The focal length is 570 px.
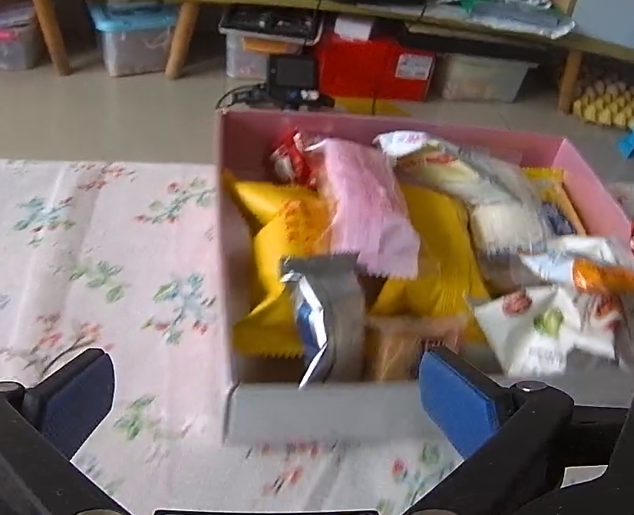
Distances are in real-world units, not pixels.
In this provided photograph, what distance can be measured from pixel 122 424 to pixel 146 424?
11 mm

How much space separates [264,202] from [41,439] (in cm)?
20.6

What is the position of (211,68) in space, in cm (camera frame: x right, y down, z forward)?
(-21.1, -38.1, 110.1)

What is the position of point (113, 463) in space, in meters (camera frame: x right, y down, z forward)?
(-0.084, 0.088, 0.219)

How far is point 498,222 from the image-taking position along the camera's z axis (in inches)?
11.82

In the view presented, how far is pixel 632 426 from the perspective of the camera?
0.271 ft

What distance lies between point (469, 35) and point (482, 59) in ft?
0.27

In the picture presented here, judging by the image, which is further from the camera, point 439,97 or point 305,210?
point 439,97

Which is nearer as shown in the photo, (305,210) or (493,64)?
(305,210)

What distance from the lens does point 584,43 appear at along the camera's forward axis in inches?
41.62

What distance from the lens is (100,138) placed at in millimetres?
901

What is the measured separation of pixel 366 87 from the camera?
108.5cm

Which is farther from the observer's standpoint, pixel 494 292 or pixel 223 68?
pixel 223 68

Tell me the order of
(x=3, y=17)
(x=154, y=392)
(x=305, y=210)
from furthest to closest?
(x=3, y=17), (x=305, y=210), (x=154, y=392)

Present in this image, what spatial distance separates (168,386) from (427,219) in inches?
5.94

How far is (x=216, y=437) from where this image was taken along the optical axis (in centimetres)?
23.8

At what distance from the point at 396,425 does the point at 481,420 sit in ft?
0.43

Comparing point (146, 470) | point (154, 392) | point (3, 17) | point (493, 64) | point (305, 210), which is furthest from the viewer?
point (493, 64)

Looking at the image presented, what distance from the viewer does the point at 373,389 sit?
20.9cm

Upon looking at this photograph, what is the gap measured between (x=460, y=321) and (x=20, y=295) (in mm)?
217

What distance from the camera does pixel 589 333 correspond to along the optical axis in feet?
0.73

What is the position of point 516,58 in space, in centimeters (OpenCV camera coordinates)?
(42.6, -40.7, 109.9)

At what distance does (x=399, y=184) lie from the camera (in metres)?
0.32
